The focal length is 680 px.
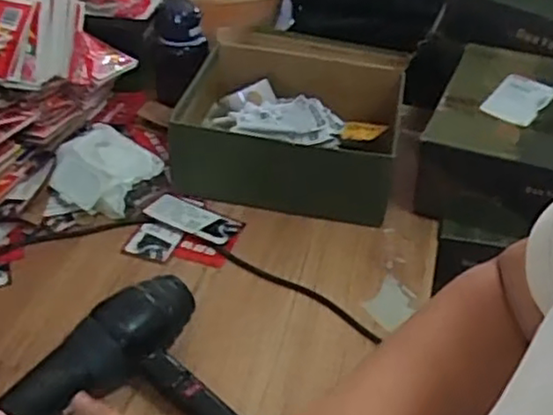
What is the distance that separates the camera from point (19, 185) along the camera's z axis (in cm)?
96.4

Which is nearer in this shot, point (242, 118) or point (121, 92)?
point (242, 118)

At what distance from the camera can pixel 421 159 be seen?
0.887 metres

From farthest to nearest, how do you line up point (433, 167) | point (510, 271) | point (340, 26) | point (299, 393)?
point (340, 26) → point (433, 167) → point (299, 393) → point (510, 271)

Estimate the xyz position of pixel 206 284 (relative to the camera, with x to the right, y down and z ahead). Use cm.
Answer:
(-9.0, 9.9, 88.7)

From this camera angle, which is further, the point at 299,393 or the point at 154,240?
the point at 154,240

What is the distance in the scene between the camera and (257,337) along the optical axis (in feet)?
2.732

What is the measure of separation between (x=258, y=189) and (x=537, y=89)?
46.0 centimetres

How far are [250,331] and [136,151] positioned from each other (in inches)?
12.48

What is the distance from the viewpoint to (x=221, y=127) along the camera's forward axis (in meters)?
0.962

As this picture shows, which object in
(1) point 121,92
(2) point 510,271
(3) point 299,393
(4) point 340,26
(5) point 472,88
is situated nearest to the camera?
(2) point 510,271

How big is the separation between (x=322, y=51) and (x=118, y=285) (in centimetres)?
67.8

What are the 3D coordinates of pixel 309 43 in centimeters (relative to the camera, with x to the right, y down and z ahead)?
(6.7, -33.2, 136.2)

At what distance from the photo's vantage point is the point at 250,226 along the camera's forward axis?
974mm

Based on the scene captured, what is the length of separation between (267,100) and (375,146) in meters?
0.186

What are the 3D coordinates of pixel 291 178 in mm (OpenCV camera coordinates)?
(21, -41, 947)

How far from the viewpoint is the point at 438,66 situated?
1166mm

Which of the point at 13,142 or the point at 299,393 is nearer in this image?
the point at 299,393

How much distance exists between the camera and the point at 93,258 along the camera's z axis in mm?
918

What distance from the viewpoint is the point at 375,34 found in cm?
155.5

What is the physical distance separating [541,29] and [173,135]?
2.046ft

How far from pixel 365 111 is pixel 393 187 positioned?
270 millimetres

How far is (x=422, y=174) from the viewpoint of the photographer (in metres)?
0.902
